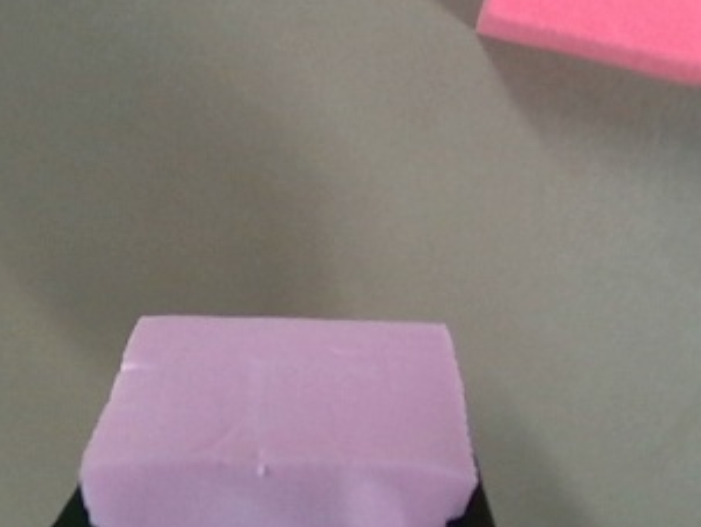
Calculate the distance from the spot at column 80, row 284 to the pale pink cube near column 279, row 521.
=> ~158 mm
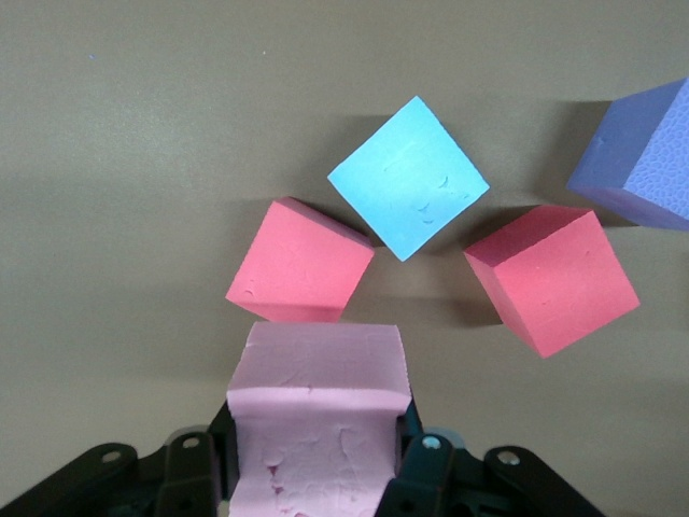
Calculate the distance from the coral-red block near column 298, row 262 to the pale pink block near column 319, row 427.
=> ~106 mm
